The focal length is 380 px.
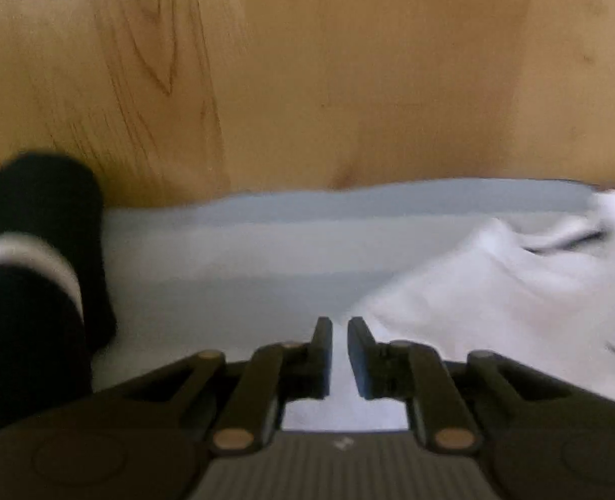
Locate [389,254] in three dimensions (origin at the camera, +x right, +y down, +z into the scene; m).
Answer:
(0.066, 0.004, 0.304)

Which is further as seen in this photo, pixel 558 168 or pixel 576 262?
pixel 558 168

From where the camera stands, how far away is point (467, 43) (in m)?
0.254

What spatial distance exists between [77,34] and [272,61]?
0.179m

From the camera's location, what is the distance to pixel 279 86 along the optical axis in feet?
0.944

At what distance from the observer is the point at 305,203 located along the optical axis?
14.06 inches

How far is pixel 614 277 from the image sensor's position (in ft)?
0.841

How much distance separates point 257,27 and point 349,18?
70 millimetres

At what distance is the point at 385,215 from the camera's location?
0.340m

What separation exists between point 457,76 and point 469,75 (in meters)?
0.011

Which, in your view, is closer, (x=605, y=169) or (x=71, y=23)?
(x=71, y=23)

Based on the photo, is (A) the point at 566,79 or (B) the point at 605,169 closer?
(A) the point at 566,79

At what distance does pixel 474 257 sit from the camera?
0.293 m

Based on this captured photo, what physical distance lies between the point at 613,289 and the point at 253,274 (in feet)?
1.012

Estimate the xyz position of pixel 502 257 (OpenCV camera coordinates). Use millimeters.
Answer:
(163, 7, 290)

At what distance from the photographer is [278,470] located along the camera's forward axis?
0.053 metres

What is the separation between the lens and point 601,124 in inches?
11.28

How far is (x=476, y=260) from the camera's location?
0.291 m

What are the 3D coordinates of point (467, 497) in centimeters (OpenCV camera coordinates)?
(2.2, 3.7, 4.3)

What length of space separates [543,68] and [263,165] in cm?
27.1

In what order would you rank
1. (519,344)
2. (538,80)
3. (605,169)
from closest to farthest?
(519,344) < (538,80) < (605,169)

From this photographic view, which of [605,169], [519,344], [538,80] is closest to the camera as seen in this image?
[519,344]

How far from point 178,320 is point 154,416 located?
21.6cm
